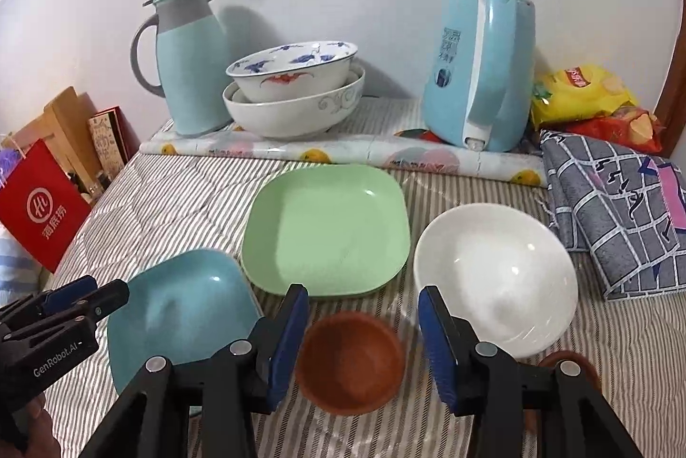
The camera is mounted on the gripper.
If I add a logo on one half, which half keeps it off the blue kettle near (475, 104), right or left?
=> left
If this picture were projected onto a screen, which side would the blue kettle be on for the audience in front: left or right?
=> right
